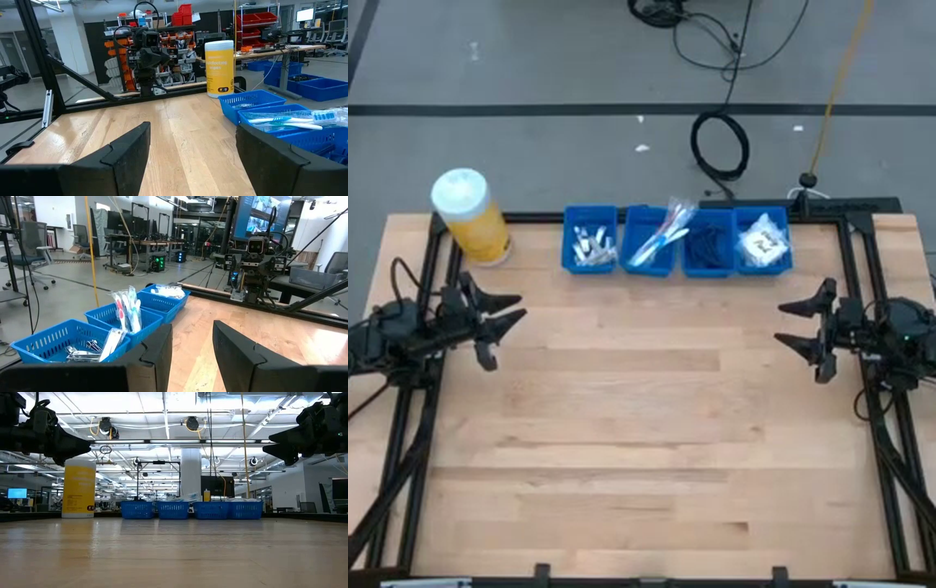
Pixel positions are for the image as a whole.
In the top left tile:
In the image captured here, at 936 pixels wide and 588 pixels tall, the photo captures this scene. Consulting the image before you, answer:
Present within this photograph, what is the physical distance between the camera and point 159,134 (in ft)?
1.599

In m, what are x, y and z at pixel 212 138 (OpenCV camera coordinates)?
(0.094, 0.098, 0.443)

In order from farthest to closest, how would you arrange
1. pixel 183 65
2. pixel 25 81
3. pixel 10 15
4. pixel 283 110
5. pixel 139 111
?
pixel 10 15
pixel 183 65
pixel 25 81
pixel 139 111
pixel 283 110

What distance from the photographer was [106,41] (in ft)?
8.978

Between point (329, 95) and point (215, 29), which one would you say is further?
point (215, 29)

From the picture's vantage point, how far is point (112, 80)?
9.087 feet

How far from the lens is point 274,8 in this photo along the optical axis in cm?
442.2

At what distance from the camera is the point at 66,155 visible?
0.433 metres

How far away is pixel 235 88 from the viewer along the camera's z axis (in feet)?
2.396

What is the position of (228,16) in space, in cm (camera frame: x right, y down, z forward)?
(135.4, -204.8, 436.5)

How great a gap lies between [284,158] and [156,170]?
328 mm

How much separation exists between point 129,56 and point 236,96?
362 millimetres

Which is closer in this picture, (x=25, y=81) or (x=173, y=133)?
(x=173, y=133)

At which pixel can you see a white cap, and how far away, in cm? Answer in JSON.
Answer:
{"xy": [219, 45], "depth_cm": 63.8}

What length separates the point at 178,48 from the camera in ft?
7.316

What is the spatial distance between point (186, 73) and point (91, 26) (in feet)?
8.492

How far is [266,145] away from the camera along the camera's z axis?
0.074 metres

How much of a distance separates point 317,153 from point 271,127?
0.085m
